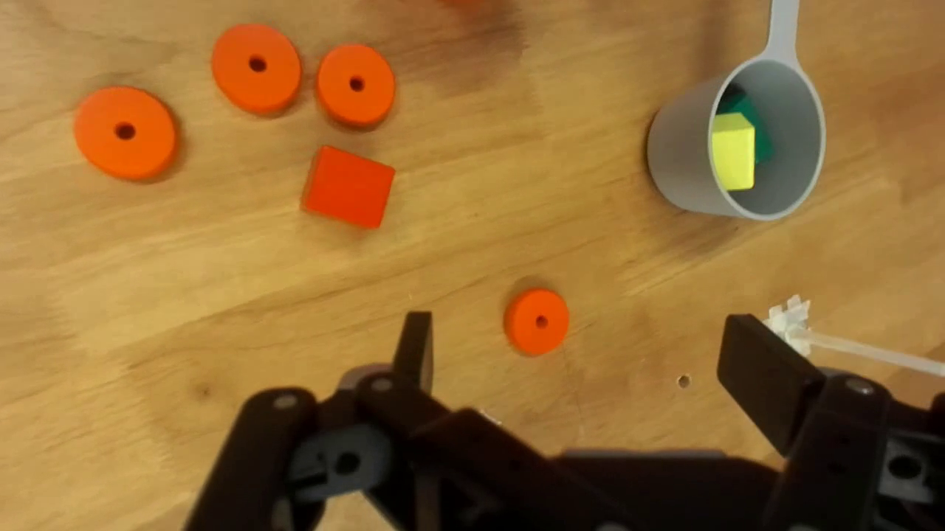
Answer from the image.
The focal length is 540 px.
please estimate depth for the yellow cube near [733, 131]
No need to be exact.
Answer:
28 cm from the camera.
